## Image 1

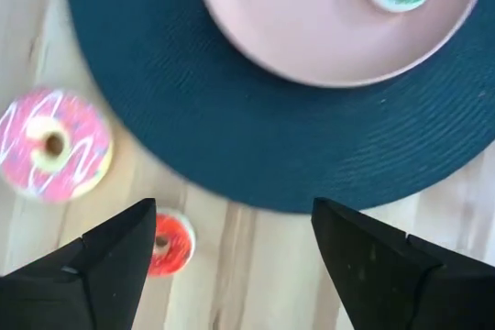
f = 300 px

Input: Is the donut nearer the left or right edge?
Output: left
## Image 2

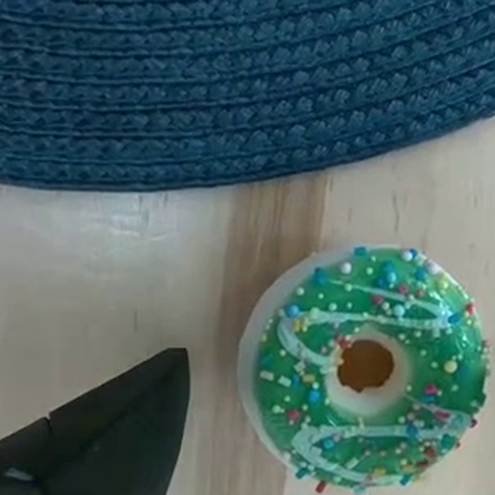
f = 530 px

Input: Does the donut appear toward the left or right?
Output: right
